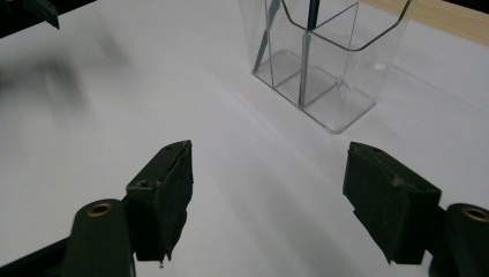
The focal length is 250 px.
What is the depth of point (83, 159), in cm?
25.6
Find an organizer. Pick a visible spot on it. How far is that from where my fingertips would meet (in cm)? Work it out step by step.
Where the fingertips would meet: pixel (264, 153), depth ~ 11.2 cm
Organizer: pixel (323, 64), depth ~ 17.8 cm
Ahead = object depth - fingertip depth = 17.8 - 11.2 = 6.6 cm
Right of the fingertips ~ 4.8 cm
Down from the fingertips ~ -6.0 cm
Distance = sqrt(ahead**2 + right**2 + down**2) = sqrt(6.6**2 + 4.8**2 + (-6.0)**2) = 10.1 cm
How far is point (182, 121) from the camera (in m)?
0.262
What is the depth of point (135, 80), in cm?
32.1
